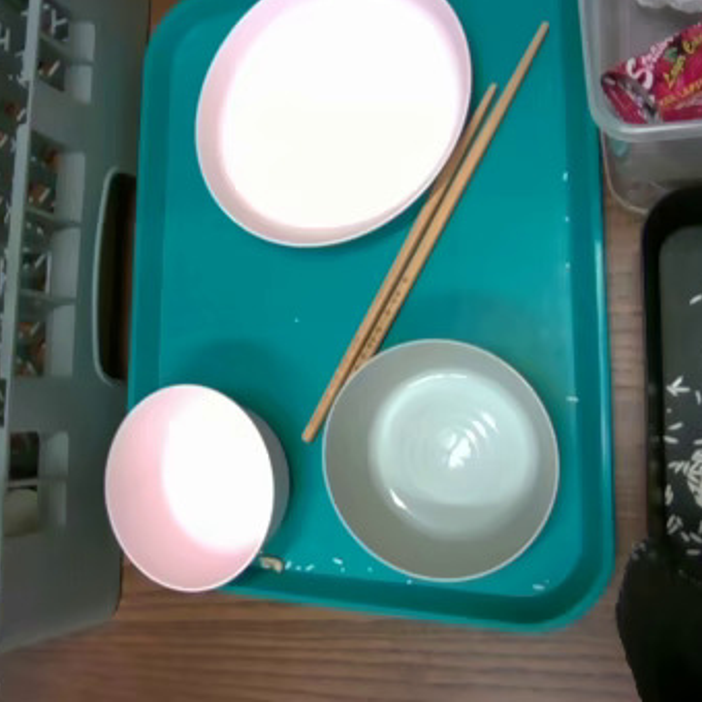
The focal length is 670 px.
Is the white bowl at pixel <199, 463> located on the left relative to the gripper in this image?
yes

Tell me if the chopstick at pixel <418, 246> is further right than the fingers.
yes

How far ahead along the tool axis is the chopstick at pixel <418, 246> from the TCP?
31.5 centimeters

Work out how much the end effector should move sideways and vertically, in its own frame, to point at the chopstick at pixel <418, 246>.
right 7.1 centimeters, down 5.2 centimeters

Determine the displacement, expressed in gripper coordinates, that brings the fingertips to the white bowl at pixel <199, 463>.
left 6.6 centimeters, down 19.5 centimeters, forward 29.4 centimeters

